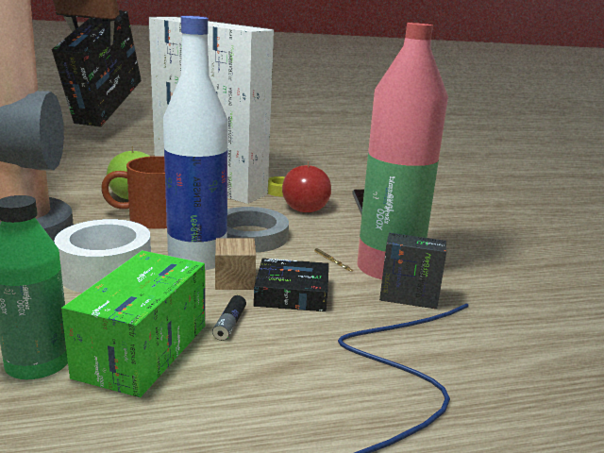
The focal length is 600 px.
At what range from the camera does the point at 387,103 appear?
686 millimetres

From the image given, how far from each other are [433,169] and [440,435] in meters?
0.330

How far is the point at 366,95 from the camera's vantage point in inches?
76.84

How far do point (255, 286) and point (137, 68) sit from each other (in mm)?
837

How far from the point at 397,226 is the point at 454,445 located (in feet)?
0.983

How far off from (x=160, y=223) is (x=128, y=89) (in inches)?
21.77

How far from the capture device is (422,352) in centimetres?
61.8

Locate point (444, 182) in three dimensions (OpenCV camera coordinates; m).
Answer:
(0.279, -0.086, 1.151)

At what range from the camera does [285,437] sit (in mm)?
496

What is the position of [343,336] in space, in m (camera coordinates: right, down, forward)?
(0.044, 0.116, 0.630)

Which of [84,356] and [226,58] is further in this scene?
[226,58]

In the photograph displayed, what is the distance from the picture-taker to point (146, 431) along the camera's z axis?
49.5 centimetres

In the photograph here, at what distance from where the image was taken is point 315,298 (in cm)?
67.6

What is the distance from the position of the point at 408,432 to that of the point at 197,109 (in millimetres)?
416

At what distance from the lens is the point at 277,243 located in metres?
0.830

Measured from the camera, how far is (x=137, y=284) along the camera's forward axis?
0.564m

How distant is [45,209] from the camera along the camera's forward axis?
806 millimetres

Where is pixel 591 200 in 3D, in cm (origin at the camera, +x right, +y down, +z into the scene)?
(54.5, -4.9, 110.3)

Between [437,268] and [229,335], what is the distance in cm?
24.7
